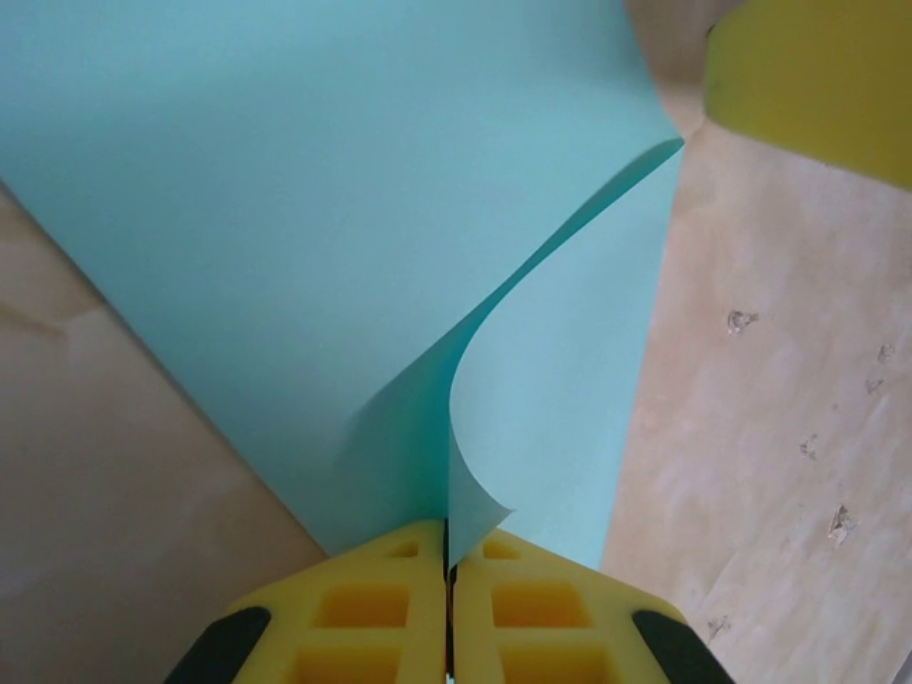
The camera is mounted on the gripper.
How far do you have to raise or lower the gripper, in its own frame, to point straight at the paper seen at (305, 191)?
2.3 in up
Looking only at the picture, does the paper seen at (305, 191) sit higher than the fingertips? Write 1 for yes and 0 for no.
1
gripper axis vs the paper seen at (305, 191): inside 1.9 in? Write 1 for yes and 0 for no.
0
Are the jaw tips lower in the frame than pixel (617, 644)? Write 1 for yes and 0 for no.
0
